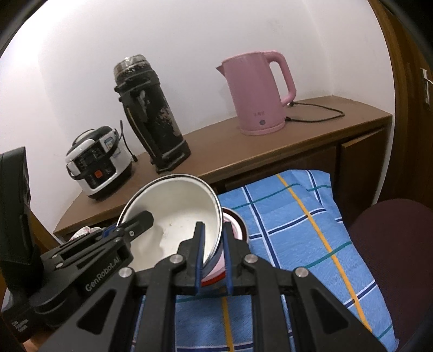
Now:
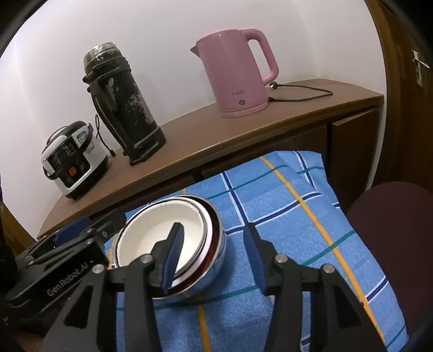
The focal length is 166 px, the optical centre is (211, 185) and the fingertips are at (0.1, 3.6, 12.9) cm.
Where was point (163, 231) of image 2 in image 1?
[187, 230]
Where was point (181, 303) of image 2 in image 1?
[208, 294]
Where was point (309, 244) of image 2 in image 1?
[313, 250]
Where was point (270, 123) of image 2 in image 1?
[287, 145]
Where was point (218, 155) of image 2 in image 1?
[240, 171]
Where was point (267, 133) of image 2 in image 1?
[283, 153]
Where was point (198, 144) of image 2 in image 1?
[222, 159]
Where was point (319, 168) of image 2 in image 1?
[327, 186]
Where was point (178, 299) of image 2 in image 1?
[205, 291]
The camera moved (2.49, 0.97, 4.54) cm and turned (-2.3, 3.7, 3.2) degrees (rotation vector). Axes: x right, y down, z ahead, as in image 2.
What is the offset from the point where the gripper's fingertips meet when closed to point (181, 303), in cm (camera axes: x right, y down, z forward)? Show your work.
In image 1: (208, 294)
Lens distortion: too large to triangulate
Depth by eye ≈ 15.3 cm
Right of the camera ≈ -3.4 cm
Down from the camera ≈ 13.5 cm
From the fingertips = (right, down, depth) − fingertips = (-3.4, 13.5, 15.3) − (0.1, 3.6, 12.9) = (-3.5, 9.9, 2.4) cm
Would the fingertips close on that exact spot? no
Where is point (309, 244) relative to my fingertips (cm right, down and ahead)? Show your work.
In image 1: (313, 250)
Lens distortion: too large to triangulate
Depth by eye ≈ 15.5 cm
Right of the camera ≈ 11.1 cm
Down from the camera ≈ 6.7 cm
From the fingertips = (right, down, depth) − fingertips = (11.1, 6.7, 15.5) − (0.1, 3.6, 12.9) = (11.0, 3.1, 2.6) cm
Would the fingertips close on that exact spot? no
